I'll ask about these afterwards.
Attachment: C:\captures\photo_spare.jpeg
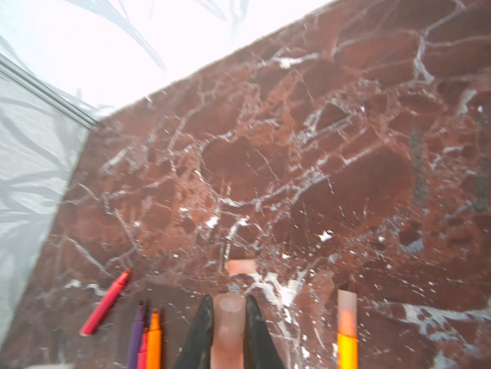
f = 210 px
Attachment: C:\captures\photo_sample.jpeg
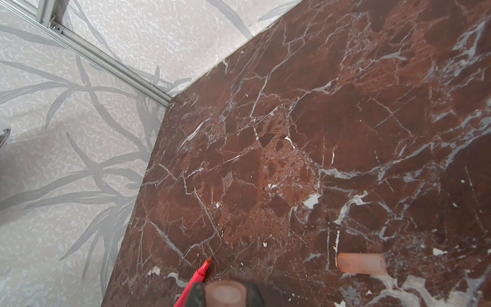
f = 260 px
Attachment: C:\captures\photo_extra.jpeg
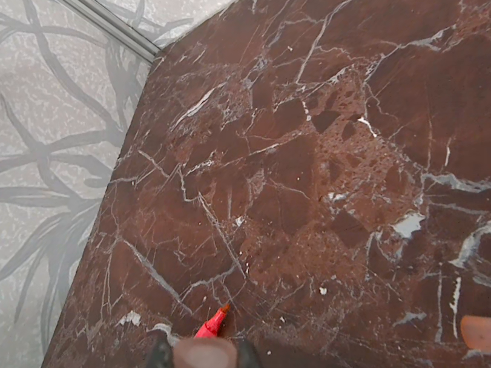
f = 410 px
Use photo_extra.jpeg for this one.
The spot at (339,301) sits 32 cm from the camera.
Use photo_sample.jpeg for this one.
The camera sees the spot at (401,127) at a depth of 27 cm.
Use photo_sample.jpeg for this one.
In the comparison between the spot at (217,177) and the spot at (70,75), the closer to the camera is the spot at (217,177).
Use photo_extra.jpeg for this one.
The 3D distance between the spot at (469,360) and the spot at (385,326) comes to 5 cm.
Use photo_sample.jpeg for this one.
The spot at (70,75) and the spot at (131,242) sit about 47 cm from each other.
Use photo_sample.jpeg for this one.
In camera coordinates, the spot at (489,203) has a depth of 21 cm.
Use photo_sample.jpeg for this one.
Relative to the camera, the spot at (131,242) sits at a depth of 61 cm.
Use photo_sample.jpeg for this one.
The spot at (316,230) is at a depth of 29 cm.
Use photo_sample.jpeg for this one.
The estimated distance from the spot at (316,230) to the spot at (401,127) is 13 cm.
